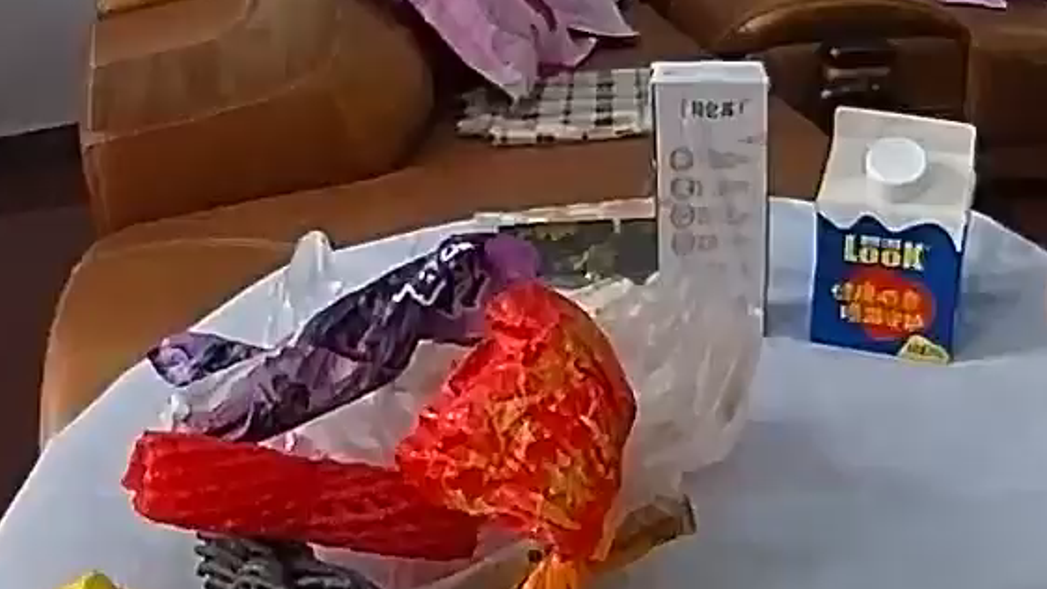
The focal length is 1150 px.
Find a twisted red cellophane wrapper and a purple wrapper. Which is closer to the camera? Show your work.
Twisted red cellophane wrapper: at (520, 442), depth ≈ 32.0 cm
Purple wrapper: at (354, 342), depth ≈ 36.9 cm
Depths: 32.0 < 36.9
Answer: twisted red cellophane wrapper
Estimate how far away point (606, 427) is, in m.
0.317
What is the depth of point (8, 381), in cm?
192.1
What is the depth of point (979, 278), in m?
0.578
